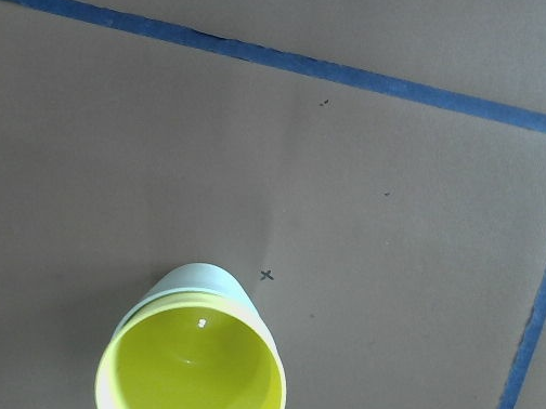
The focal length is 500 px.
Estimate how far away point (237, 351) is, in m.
0.275
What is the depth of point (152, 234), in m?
0.296
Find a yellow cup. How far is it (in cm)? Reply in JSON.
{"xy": [190, 368], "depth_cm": 28.6}
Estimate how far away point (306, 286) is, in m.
0.300
